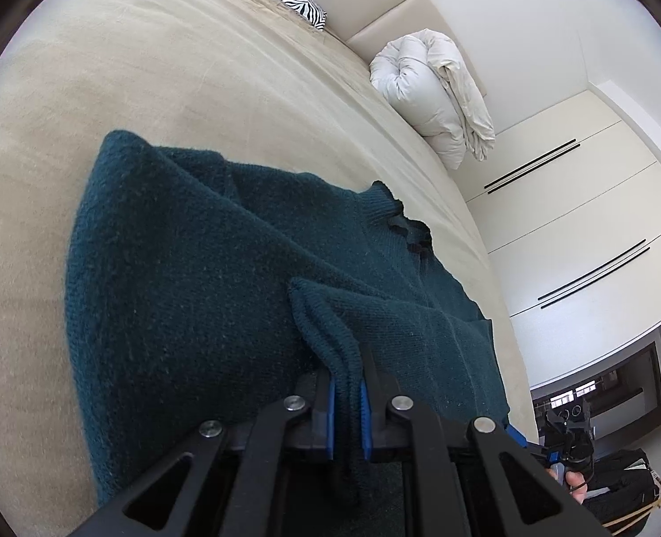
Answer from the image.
In this picture, how far from the camera is the dark teal knit sweater seen at x=197, y=283? 76 millimetres.
In this picture, how far from the camera is the rolled white duvet seen at x=432, y=92? 881 millimetres.
In this picture, how far from the camera is the beige bed cover seen at x=184, y=75? 120 millimetres.
In this picture, how far from the camera is the surface at x=507, y=359? 525 millimetres.
In this picture, how far from the camera is the surface at x=447, y=101? 910 millimetres.
In this picture, how far from the camera is the surface at x=263, y=86? 191 millimetres.
For this photo, is the surface at x=410, y=332 or the surface at x=270, y=352 closer to the camera? The surface at x=270, y=352.
